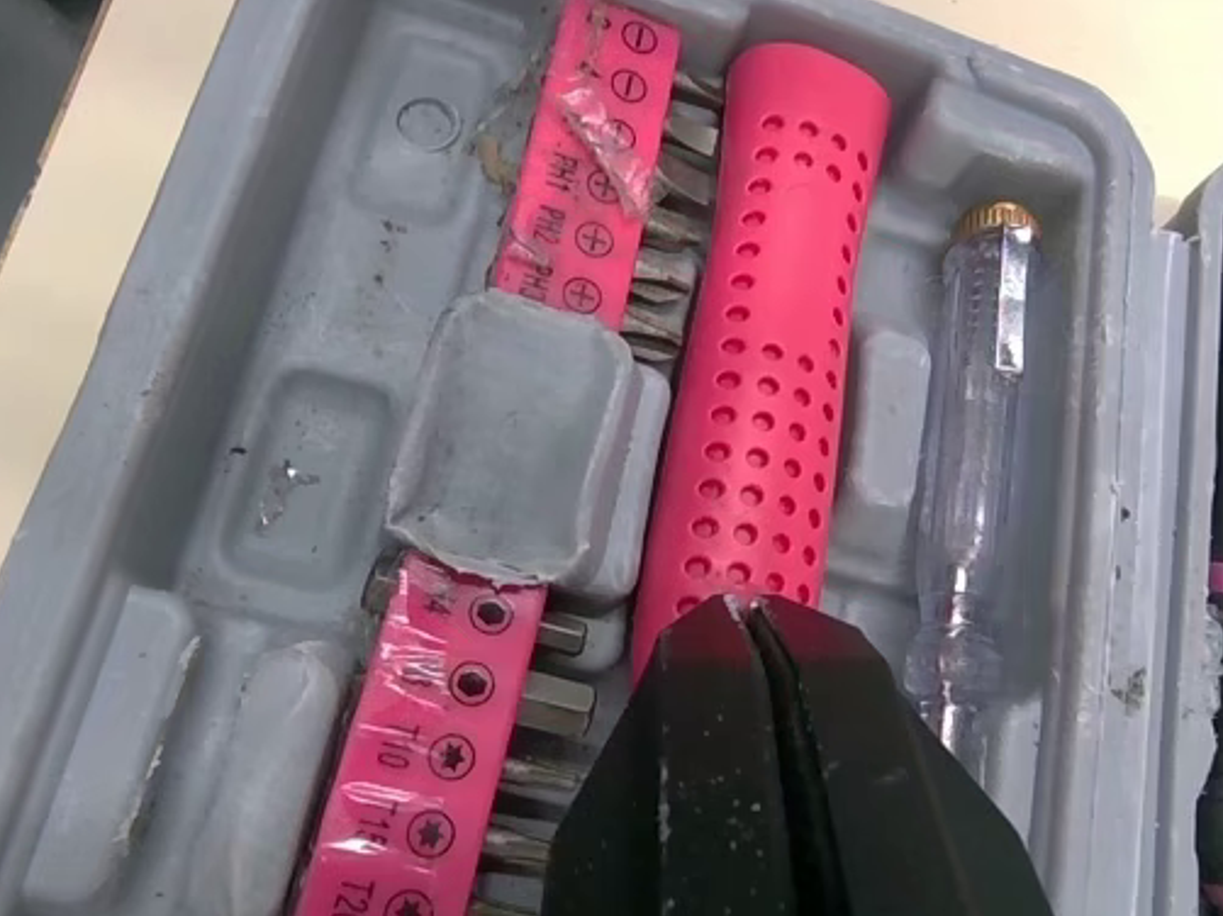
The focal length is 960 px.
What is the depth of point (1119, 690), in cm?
11.5
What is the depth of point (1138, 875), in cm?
11.2
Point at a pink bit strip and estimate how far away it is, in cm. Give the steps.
Position in the image: (405, 819)
Edges: (332, 787), (485, 827)
Span in the image = sqrt((485 - 332)**2 + (827 - 787)**2) = 158 px
Actual span ~ 1.6 cm
Depth = focal length * actual span / span in the image = 960 * 1.6 / 158 = 9.7 cm
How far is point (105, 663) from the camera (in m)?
0.099
